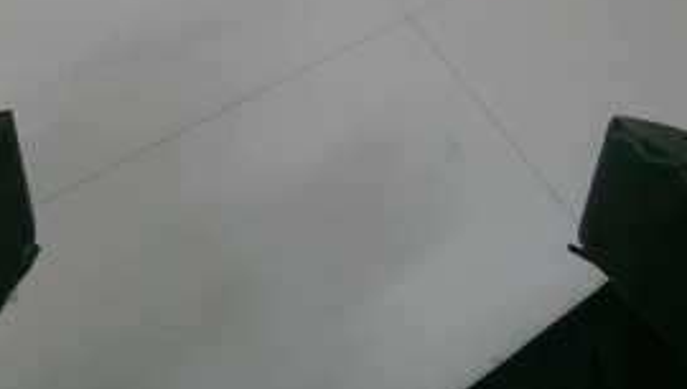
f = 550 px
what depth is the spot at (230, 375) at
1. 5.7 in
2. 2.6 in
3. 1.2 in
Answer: 1. 5.7 in
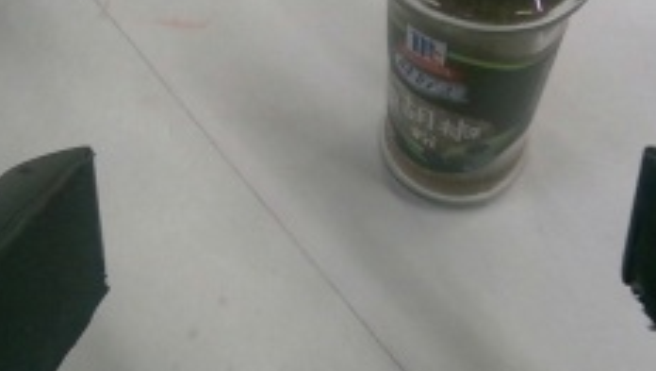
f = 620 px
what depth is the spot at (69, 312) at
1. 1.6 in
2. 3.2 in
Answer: 2. 3.2 in
